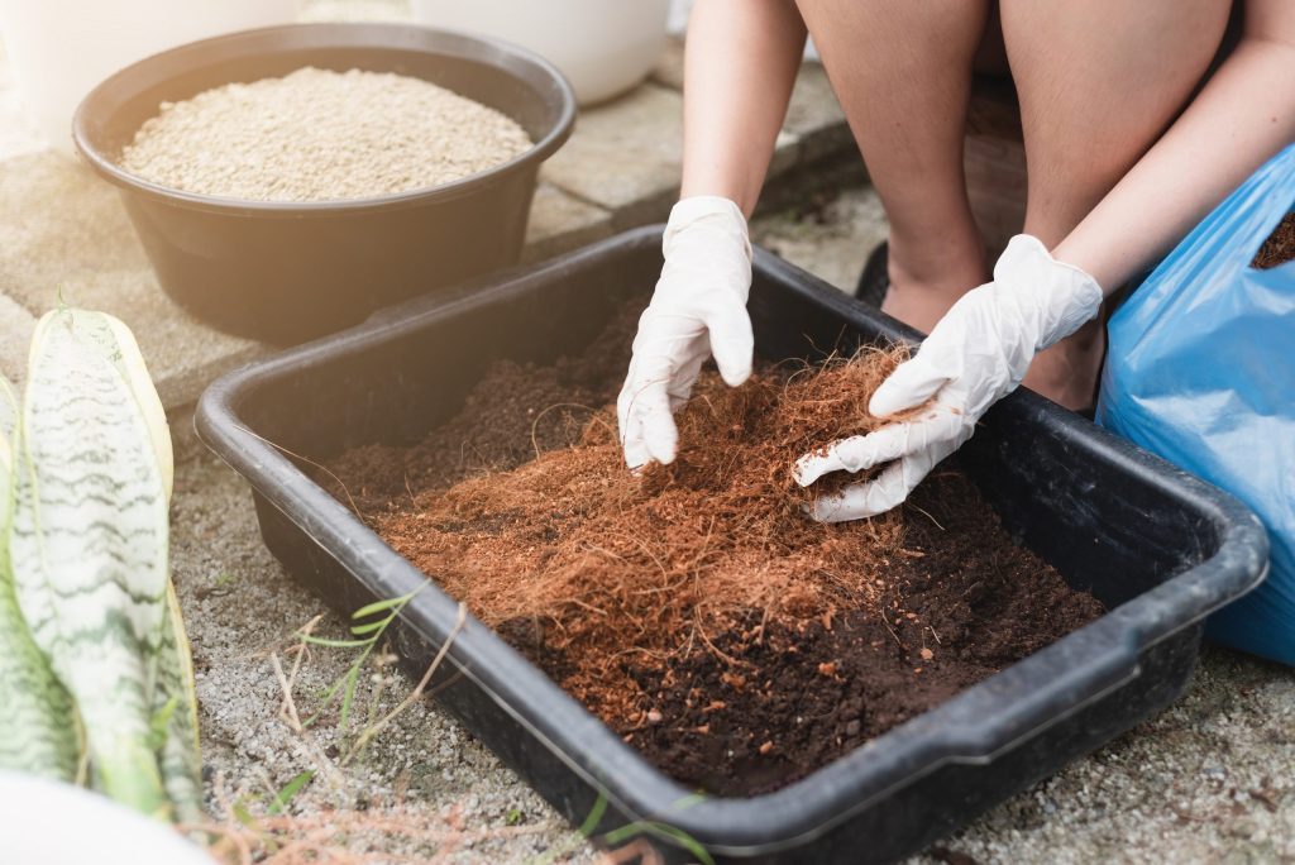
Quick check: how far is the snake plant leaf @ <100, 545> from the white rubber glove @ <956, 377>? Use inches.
Approximately 17.8 inches.

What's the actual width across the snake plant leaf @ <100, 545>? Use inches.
Around 2.9 inches, I'd say.

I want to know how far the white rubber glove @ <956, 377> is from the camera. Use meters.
Estimated at 1.015 meters.

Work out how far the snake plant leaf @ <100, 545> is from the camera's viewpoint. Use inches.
That's 35.2 inches.

